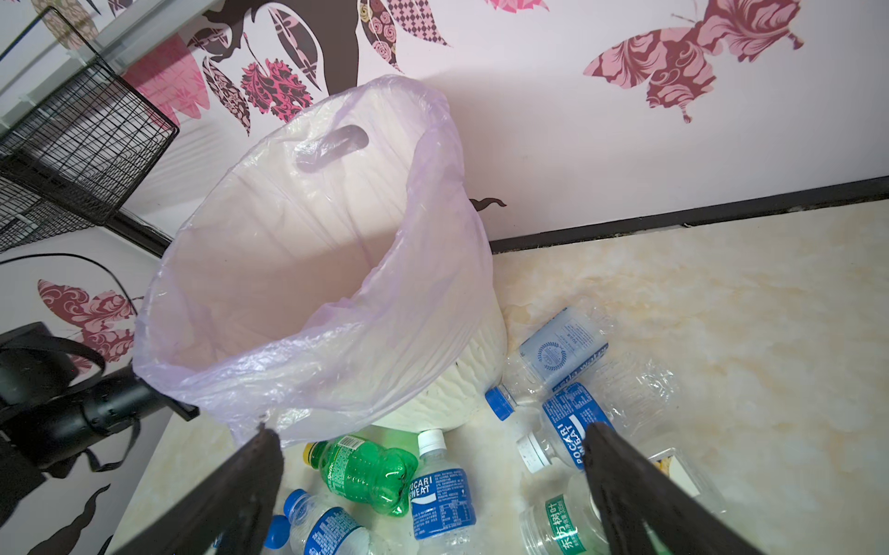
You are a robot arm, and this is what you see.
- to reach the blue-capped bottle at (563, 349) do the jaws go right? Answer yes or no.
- yes
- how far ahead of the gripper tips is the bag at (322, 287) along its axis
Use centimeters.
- approx. 30.0 centimeters
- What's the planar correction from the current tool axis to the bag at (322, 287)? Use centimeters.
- left: 14.2 centimeters, down: 12.8 centimeters
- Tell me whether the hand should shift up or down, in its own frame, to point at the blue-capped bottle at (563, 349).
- down
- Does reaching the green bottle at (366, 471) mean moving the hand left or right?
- left
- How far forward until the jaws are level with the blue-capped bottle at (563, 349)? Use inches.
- approx. 7.8 inches
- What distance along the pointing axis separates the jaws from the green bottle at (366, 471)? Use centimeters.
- approx. 15.5 centimeters
